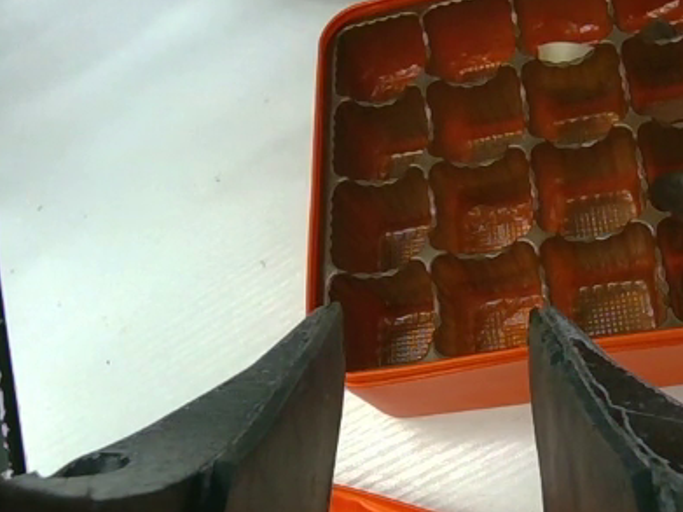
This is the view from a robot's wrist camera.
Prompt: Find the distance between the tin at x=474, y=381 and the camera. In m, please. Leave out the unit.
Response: 0.275

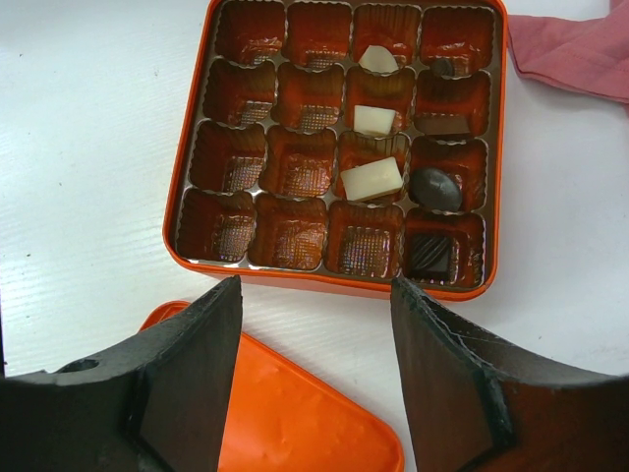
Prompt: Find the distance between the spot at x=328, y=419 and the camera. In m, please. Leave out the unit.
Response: 0.259

